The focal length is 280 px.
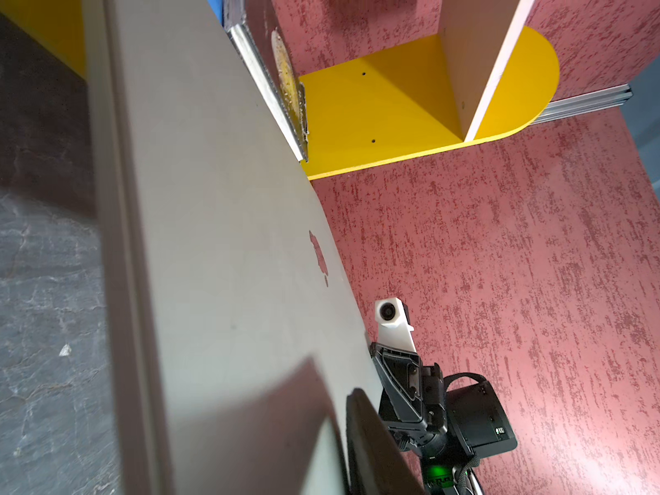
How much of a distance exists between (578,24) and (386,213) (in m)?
0.53

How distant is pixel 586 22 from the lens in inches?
23.13

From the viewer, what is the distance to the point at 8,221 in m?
0.18

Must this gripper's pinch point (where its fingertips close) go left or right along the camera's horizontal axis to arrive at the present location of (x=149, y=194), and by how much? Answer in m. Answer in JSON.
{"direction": "left", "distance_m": 0.020}

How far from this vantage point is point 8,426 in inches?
6.61

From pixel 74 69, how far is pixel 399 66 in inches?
17.70

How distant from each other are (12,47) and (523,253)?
3.183 ft

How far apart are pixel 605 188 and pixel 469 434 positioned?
0.78m

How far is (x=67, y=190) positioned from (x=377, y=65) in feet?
1.57

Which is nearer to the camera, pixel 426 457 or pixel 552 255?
pixel 426 457

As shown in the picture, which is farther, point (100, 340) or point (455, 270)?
point (455, 270)

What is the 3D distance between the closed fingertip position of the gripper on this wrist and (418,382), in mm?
250

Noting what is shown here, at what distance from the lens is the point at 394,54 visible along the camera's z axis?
1.602 ft

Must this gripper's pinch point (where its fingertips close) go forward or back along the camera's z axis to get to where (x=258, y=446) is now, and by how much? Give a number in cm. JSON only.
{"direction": "back", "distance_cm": 4.6}

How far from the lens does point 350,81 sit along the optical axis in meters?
0.49

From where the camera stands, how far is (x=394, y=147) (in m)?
0.45

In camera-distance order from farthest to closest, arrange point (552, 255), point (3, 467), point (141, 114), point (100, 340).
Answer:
point (552, 255), point (100, 340), point (3, 467), point (141, 114)

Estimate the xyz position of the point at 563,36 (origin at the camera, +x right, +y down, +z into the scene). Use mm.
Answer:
(473, -404, 611)

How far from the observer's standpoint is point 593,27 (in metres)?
0.60

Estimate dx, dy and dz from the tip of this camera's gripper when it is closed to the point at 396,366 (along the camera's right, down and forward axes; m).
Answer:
(0.079, 0.072, 0.217)

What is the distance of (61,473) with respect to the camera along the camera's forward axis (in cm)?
19.6

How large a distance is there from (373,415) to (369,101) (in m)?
0.49

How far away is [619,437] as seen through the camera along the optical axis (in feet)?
2.20

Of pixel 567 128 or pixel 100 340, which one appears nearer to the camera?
pixel 100 340

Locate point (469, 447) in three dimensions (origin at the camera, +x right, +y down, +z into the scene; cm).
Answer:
(16.3, 22.2, 34.7)

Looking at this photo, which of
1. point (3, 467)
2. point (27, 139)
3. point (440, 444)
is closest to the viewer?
point (3, 467)

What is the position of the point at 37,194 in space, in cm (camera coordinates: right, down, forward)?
(-23.4, -3.9, 20.1)
